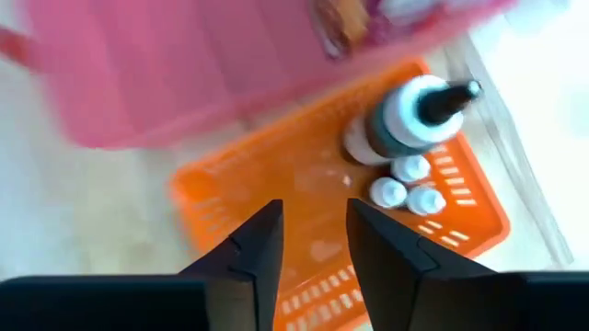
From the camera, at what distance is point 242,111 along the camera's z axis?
8.39 inches

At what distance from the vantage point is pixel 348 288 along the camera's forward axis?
18.1cm

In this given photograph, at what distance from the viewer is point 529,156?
22.6 centimetres

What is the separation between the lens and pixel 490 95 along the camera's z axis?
0.748 ft

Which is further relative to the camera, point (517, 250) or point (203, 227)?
point (517, 250)

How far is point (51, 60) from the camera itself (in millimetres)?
206

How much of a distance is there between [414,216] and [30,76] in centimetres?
28.3

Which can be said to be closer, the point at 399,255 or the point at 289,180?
the point at 399,255

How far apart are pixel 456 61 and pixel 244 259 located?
0.234m

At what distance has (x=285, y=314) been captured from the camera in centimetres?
18.4

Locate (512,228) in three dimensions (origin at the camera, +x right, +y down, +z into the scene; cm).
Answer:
(16.2, 4.8, 22.1)

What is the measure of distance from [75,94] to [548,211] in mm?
353

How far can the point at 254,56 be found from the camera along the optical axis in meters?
0.216

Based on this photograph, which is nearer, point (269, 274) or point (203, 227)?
point (269, 274)

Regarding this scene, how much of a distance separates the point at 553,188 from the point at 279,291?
0.719 ft

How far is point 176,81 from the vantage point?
211mm

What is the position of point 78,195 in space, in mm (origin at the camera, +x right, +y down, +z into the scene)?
(-146, 22, 202)
